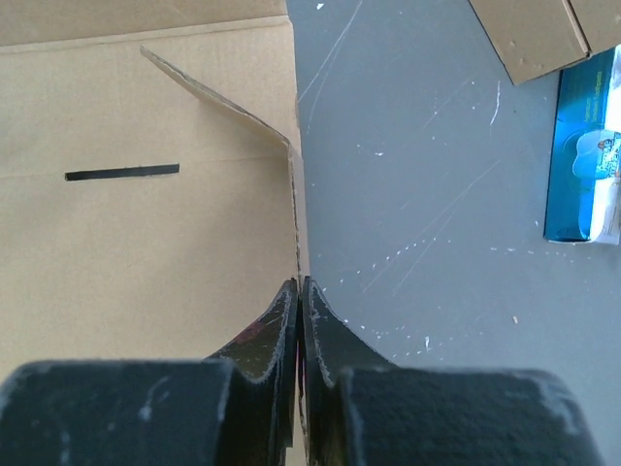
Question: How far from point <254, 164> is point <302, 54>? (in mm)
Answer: 116

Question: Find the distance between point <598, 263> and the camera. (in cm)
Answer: 40.4

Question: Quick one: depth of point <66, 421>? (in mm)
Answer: 30

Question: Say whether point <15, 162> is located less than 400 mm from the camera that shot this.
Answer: yes

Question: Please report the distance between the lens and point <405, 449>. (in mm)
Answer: 29

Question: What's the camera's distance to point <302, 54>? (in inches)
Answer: 10.4

